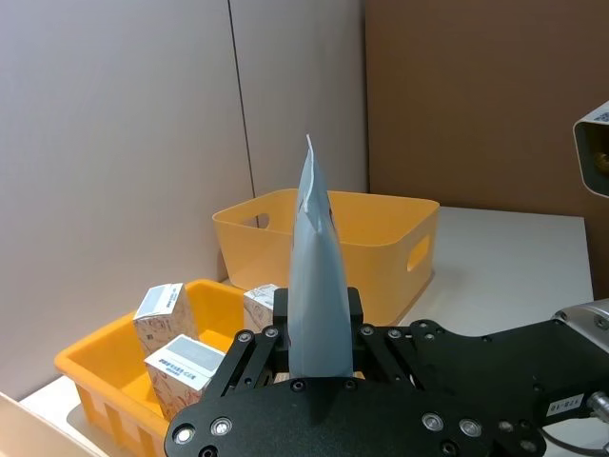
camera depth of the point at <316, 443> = 10 cm
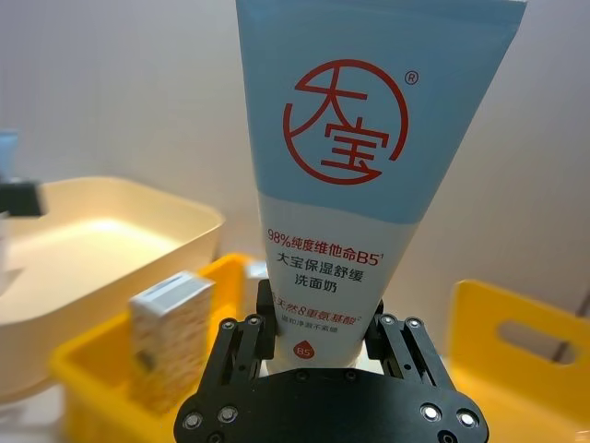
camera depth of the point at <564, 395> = 39 cm
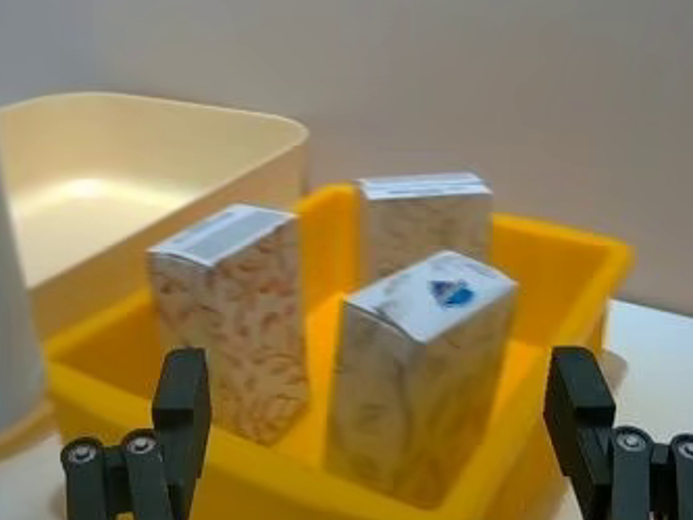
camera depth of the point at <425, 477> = 31 cm
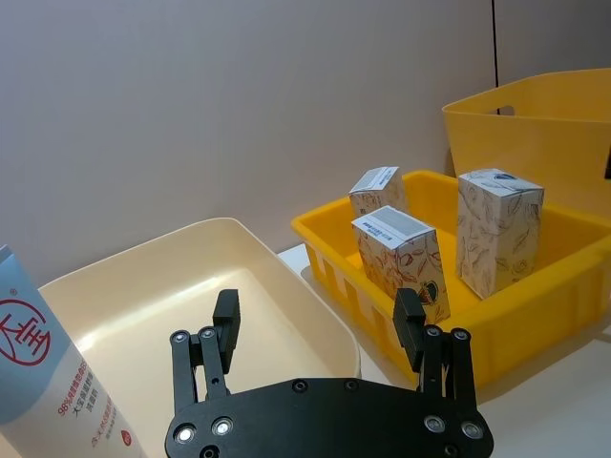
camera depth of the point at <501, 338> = 24 cm
